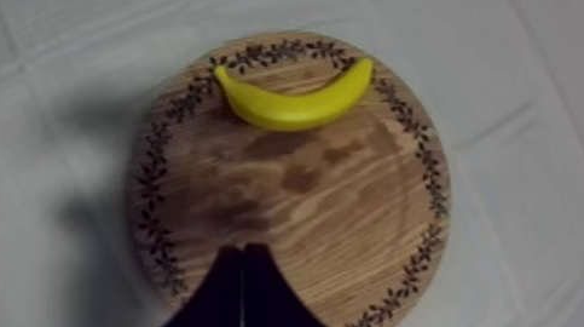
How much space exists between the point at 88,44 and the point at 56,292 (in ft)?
0.752

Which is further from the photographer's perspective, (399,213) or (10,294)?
(399,213)

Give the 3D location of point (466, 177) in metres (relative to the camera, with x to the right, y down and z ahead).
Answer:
(0.189, 0.016, 0.485)

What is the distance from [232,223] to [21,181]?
0.196 metres

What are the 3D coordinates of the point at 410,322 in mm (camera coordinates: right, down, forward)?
(122, 161, 448)

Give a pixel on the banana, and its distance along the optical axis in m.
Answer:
(294, 103), 0.408 m

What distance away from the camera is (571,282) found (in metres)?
0.515

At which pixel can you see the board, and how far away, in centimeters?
[325,218], 43.5 centimeters

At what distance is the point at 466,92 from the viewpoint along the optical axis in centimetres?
49.9

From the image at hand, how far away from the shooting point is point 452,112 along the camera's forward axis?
0.491 m

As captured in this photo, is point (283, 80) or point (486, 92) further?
point (486, 92)

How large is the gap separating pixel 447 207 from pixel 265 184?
188 millimetres

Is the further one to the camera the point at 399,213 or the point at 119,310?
the point at 399,213

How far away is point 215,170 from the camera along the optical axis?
0.415 metres

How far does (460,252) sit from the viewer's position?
1.550 ft

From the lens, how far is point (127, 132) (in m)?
0.399

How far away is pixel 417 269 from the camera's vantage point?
443 millimetres

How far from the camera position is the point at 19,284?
35.5 centimetres

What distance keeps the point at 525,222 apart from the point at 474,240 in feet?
0.265
